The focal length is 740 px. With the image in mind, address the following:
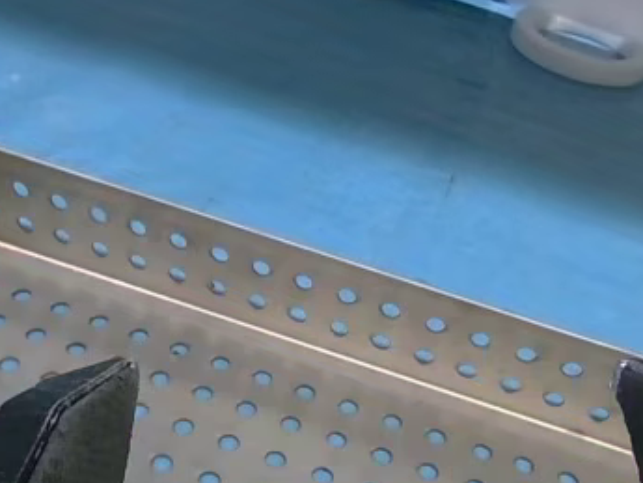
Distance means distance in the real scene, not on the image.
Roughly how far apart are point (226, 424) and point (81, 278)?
0.272ft

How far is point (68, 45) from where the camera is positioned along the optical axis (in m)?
0.41

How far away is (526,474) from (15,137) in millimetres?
261

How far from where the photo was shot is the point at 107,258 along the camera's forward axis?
0.26 meters

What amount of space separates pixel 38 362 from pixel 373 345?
11.2 centimetres

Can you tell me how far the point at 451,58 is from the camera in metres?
0.49

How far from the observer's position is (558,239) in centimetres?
34.6

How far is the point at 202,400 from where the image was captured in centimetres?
23.2

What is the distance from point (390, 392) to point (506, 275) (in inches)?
3.74

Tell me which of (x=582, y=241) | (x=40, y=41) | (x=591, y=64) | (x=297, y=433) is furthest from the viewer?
(x=591, y=64)

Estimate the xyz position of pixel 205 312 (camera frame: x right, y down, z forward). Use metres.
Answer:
(-0.042, 0.026, 0.263)

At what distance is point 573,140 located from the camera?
1.413 feet

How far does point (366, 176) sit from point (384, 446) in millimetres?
162

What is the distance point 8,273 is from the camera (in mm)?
261

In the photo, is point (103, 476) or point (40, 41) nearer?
point (103, 476)

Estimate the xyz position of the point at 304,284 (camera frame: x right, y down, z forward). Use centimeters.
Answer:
(-0.6, 1.5, 25.2)

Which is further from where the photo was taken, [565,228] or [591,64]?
[591,64]

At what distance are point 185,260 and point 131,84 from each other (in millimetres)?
169

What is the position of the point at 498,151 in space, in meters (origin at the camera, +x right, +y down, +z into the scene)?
(0.095, -0.047, 0.404)

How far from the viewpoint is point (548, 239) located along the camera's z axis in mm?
344

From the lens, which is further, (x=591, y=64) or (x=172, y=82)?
(x=591, y=64)

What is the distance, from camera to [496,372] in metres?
0.25

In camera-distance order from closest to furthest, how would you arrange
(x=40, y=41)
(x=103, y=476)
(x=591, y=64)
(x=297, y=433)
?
(x=103, y=476), (x=297, y=433), (x=40, y=41), (x=591, y=64)
